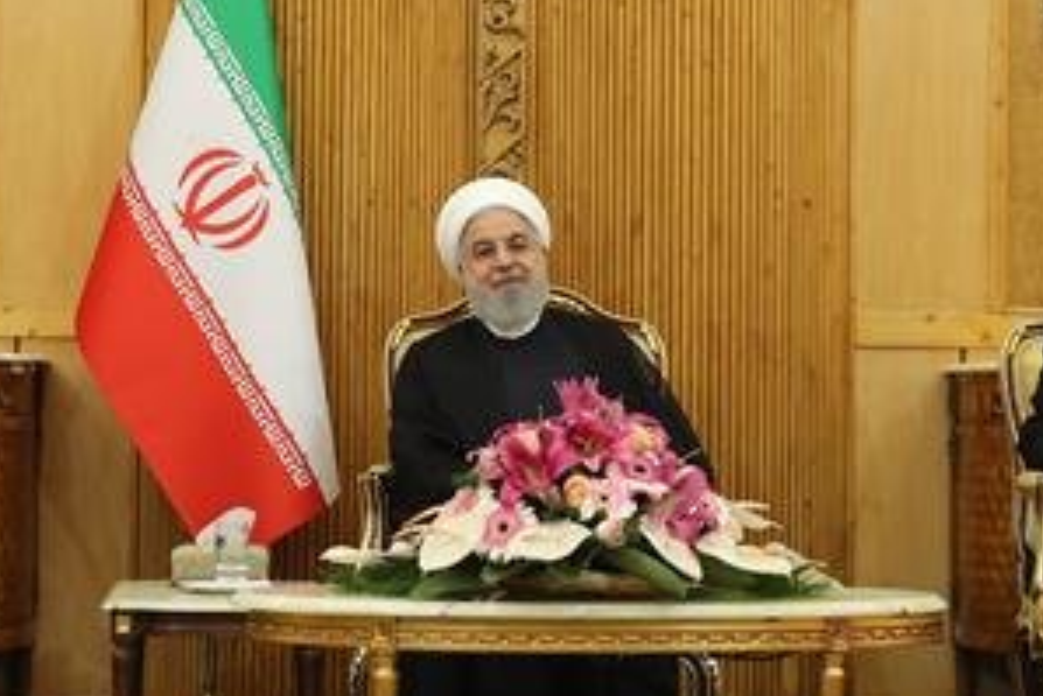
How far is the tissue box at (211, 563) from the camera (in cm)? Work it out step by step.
Edges: (170, 564), (270, 564)
Actual size ~ 21.3 cm
Apparent size = 270 - 170 = 100 px
Focal length ~ 2690 px
Distance from the camera = focal length * actual size / apparent size = 2690 * 21.3 / 100 = 573.0 cm
